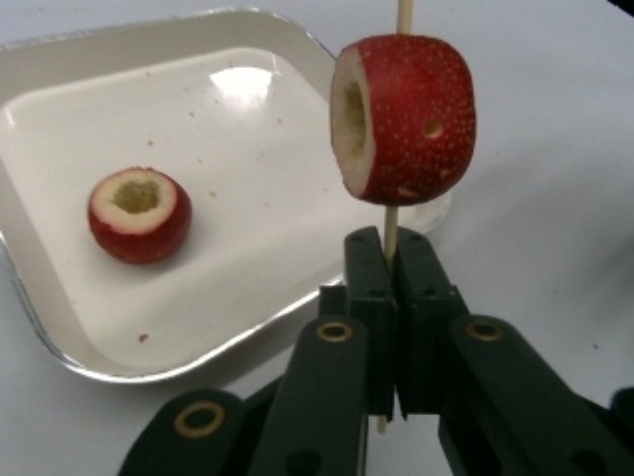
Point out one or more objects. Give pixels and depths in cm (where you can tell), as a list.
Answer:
- cored red fruit (407,119): 6.6 cm
- thin wooden skewer (391,227)
- white tray (14,246): 13.2 cm

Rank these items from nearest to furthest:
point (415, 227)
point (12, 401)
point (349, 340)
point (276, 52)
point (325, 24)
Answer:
point (349, 340) → point (12, 401) → point (415, 227) → point (276, 52) → point (325, 24)

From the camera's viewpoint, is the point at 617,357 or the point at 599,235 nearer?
the point at 617,357

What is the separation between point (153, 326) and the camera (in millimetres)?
136

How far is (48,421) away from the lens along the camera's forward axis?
0.119 metres

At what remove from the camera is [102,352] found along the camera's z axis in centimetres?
12.9

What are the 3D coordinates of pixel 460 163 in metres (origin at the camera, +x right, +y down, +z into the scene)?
(0.024, -0.012, 0.070)

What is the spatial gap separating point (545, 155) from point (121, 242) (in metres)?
0.210

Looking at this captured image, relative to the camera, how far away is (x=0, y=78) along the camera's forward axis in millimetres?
171

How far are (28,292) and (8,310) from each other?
0.022 meters

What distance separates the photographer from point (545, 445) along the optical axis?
0.046 metres

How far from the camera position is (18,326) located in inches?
5.17

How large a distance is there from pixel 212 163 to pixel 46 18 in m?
0.123

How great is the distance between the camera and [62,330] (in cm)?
12.4

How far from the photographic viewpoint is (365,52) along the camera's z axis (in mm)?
69

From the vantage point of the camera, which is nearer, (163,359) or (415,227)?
(163,359)

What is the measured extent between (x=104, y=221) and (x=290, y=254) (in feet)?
0.202

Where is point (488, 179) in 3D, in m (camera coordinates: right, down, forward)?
(0.084, -0.029, 0.207)
